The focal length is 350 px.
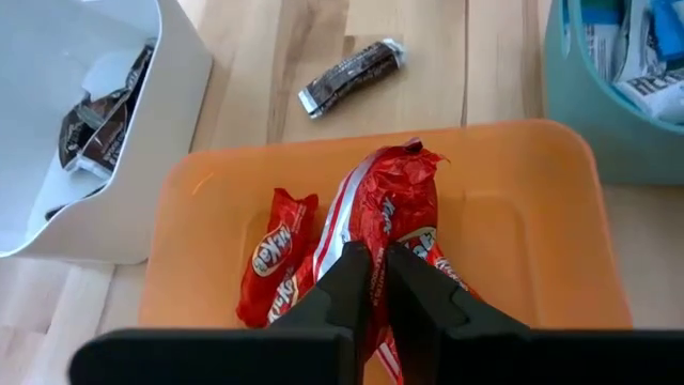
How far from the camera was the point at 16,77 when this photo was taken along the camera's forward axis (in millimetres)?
252

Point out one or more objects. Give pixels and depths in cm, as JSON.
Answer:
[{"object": "red candy", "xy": [387, 203], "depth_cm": 11.3}]

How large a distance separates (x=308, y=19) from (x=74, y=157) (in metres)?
0.20

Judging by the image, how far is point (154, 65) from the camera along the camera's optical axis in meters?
0.21

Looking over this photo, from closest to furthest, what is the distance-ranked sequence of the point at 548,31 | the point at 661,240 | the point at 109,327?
the point at 661,240
the point at 548,31
the point at 109,327

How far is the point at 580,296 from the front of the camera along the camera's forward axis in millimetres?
134

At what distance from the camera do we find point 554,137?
0.445 feet

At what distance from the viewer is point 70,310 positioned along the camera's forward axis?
0.23 m

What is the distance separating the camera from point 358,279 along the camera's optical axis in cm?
7.8

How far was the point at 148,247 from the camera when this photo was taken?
22.0 cm

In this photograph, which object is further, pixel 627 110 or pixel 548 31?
pixel 548 31

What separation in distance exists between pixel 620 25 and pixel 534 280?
15.7 centimetres

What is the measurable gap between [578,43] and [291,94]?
0.573ft

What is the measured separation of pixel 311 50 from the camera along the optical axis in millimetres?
257

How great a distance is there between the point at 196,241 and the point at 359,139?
0.318 ft

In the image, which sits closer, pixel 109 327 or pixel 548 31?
pixel 548 31

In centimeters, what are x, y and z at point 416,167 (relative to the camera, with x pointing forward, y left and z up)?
(12.1, -2.5, 1.0)

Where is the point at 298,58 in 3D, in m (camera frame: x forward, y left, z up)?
(0.257, 0.035, 0.102)
